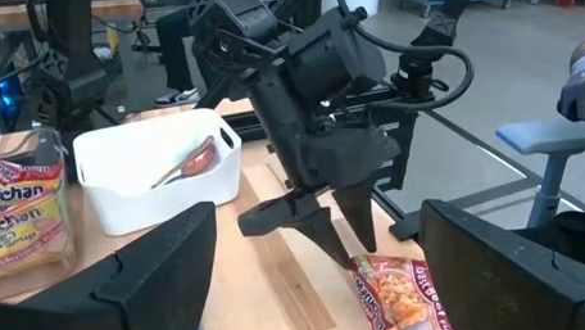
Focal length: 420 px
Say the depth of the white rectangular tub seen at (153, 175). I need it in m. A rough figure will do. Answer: The white rectangular tub seen at (153, 175) sits about 0.62 metres away.
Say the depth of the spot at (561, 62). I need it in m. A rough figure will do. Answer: The spot at (561, 62) sits about 3.76 metres away.
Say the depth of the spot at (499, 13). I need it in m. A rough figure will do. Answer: The spot at (499, 13) sits about 5.17 metres away.
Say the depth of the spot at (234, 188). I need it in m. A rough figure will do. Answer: The spot at (234, 188) sits about 0.57 metres away.
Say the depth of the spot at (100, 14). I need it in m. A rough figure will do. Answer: The spot at (100, 14) sits about 1.76 metres away.
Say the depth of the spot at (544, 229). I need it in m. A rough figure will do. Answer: The spot at (544, 229) sits about 0.85 metres away.
